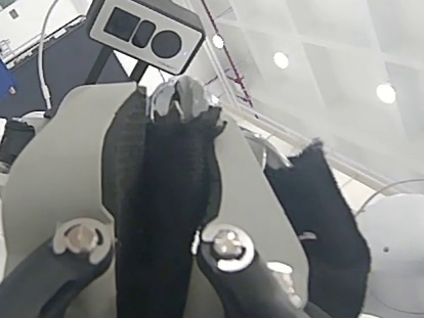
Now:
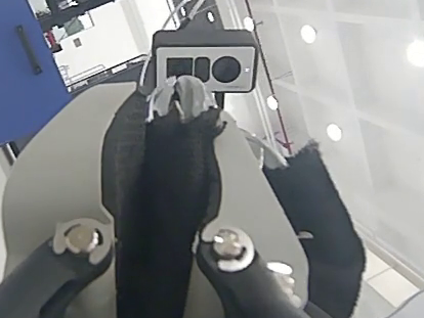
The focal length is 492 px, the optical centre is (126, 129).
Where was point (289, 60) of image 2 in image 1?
out of view
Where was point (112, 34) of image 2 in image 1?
out of view
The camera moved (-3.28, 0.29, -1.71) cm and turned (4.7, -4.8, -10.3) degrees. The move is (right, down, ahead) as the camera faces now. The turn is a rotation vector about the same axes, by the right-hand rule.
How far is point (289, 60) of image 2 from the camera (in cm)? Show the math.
In image 1: out of view, so can't triangulate
Depth ~ 635.9 cm
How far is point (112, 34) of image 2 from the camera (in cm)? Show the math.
In image 1: out of view, so can't triangulate
Depth ~ 618.7 cm
